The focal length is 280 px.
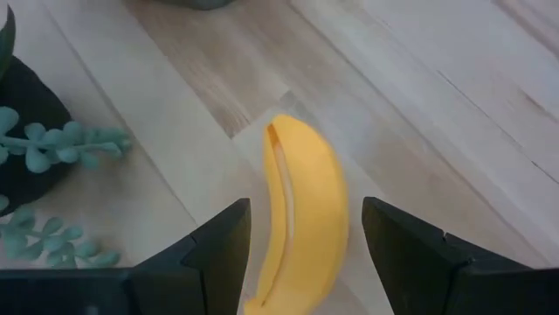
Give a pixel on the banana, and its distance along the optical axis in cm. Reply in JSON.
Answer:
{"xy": [300, 210], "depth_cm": 11.8}

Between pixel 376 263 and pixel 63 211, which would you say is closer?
pixel 376 263

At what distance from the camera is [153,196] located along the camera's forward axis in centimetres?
16.3

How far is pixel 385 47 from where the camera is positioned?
157mm

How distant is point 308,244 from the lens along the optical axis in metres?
0.12

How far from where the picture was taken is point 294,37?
0.17 m

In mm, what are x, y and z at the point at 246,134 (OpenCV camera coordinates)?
(-19, -14, 160)

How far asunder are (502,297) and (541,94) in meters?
0.15

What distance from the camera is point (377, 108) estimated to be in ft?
0.50

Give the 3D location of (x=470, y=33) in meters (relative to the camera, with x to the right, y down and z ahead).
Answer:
(0.103, -0.068, 0.152)

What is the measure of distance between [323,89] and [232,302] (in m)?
0.12

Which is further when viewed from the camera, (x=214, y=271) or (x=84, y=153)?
(x=84, y=153)

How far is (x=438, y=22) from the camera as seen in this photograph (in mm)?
155

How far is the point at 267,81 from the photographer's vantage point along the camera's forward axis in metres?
0.16

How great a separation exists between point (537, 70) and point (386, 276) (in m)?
0.14

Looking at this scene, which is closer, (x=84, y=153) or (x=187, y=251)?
(x=187, y=251)

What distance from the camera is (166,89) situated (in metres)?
0.17

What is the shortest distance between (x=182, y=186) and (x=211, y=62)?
7.6 centimetres
